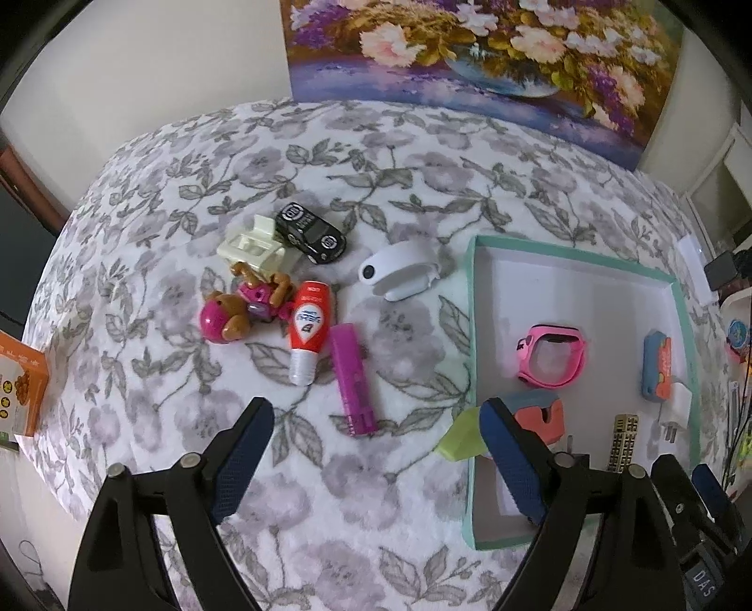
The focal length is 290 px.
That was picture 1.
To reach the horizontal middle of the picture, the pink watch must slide left.
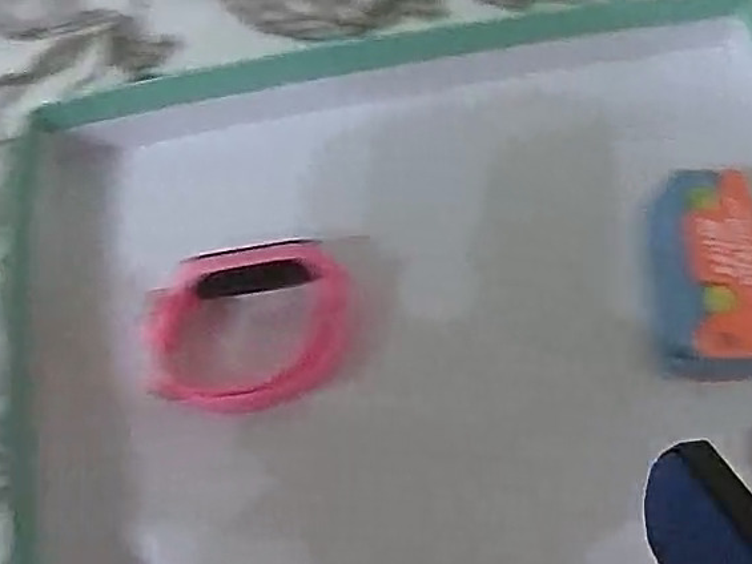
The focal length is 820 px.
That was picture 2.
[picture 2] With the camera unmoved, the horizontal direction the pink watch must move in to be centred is right.
